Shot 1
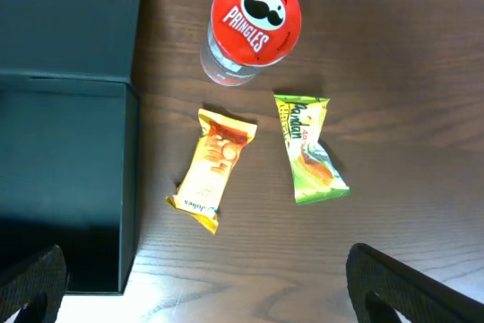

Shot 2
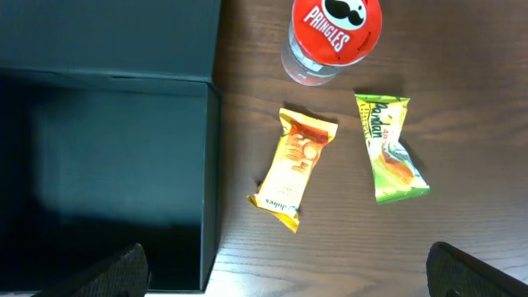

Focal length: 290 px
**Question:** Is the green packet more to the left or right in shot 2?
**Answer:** Right.

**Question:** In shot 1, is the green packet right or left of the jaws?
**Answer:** Right.

